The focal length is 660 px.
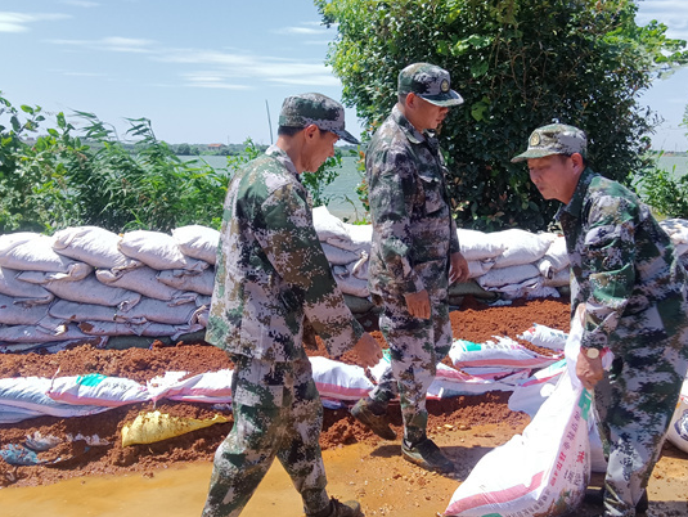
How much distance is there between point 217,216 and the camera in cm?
544

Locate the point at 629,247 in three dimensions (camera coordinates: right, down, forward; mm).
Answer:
(986, -37, 2245)

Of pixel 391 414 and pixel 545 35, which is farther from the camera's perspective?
pixel 545 35

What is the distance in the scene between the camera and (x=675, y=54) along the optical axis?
19.6ft

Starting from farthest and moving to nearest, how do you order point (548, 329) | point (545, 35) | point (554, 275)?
point (545, 35), point (554, 275), point (548, 329)

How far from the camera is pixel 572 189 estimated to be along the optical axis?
243 cm

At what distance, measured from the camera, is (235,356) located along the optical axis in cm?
225

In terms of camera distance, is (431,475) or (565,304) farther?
(565,304)

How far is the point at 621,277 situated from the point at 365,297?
228 cm

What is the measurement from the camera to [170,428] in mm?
3217

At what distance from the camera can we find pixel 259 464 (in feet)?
7.27

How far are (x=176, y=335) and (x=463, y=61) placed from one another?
11.2ft

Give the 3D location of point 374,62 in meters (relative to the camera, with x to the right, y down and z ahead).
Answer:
(0.28, -1.78, 6.02)

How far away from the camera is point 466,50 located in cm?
558

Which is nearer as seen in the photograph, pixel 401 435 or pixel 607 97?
pixel 401 435

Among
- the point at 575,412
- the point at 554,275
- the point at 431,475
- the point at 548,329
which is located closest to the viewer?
the point at 575,412

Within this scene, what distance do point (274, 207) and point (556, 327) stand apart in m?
2.72

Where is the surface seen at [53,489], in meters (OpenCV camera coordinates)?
(-1.32, 1.05, 3.03)

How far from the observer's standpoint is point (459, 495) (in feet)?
8.36

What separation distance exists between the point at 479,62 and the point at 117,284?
342cm

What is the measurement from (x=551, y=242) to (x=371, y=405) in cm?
219

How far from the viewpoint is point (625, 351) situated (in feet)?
7.85

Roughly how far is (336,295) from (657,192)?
6.59m
